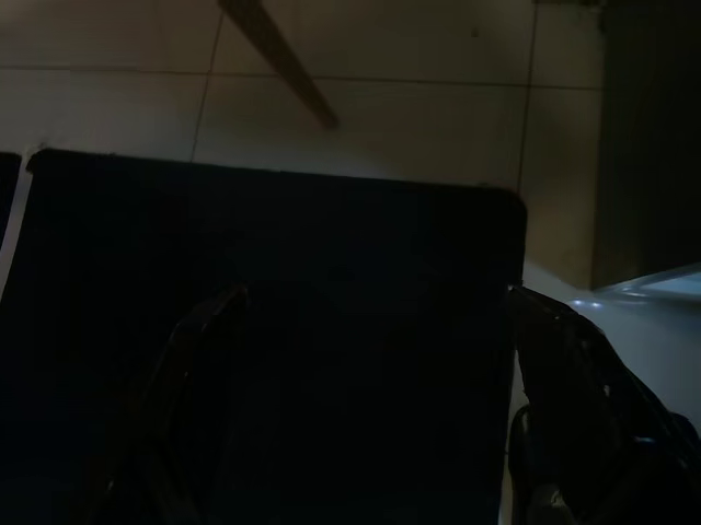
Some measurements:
<question>Estimate how far from the lens the spot at pixel (550, 261) is.</question>
<answer>Roughly 64.0 cm</answer>
<question>distance from camera to the spot at pixel (18, 236)?</question>
<answer>Roughly 81.9 cm</answer>
<question>what depth is the spot at pixel (48, 100) at</question>
<answer>Roughly 87.3 cm</answer>
<question>Of the spot at pixel (203, 327) and the spot at pixel (483, 430), which is a longer way from the camera?</question>
<answer>The spot at pixel (483, 430)</answer>
<question>distance from camera to the spot at pixel (315, 31)?</question>
<answer>Roughly 81.3 cm</answer>
<question>Has the spot at pixel (223, 90) got more than 60 cm of space between it and the camera? Yes or no?</question>
<answer>Yes</answer>
